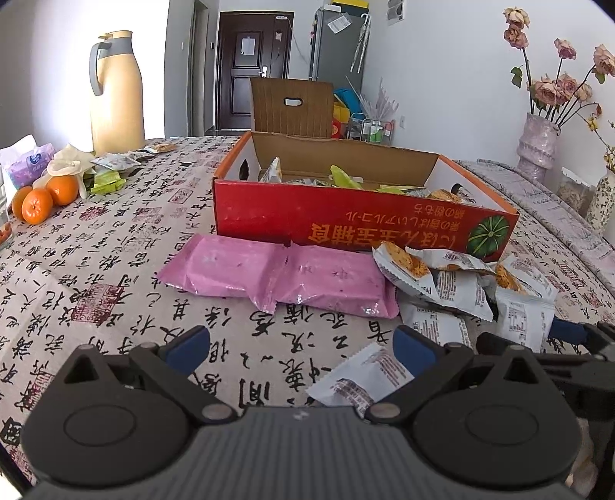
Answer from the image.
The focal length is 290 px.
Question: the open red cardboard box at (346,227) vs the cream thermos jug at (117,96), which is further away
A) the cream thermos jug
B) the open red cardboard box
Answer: A

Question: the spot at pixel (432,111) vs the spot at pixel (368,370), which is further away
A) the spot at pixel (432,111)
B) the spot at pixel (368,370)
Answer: A

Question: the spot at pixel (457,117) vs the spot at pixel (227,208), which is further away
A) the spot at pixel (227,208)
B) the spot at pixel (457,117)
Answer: B

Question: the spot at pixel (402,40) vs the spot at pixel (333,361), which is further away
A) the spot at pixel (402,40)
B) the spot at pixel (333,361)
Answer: A

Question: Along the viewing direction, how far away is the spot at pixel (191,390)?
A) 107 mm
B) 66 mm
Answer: B

